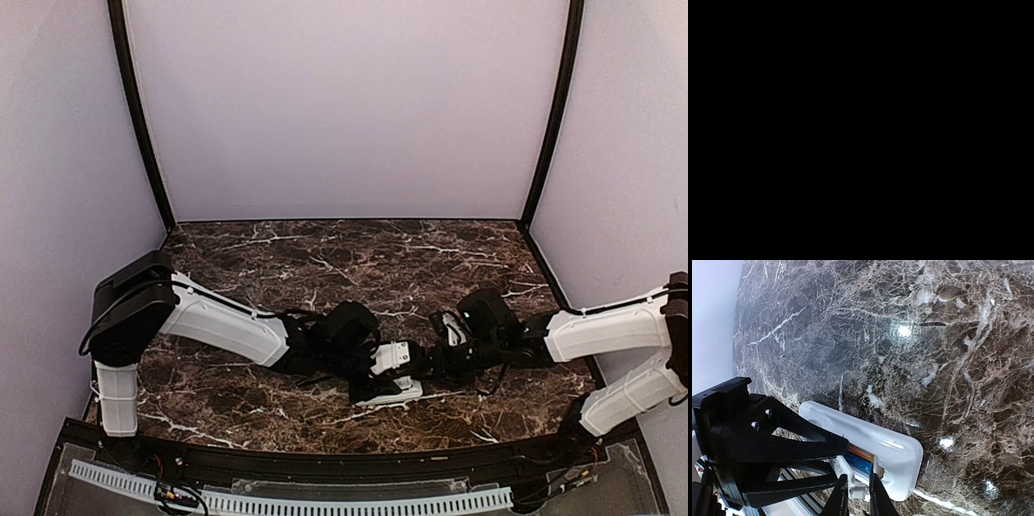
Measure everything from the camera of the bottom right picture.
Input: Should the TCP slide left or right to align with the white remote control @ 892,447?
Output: Right.
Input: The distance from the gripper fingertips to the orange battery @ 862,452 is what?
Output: About 3.9 centimeters.
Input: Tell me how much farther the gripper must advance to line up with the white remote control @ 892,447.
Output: About 2.6 centimeters.
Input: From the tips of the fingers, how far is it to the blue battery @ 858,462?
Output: About 3.9 centimeters.
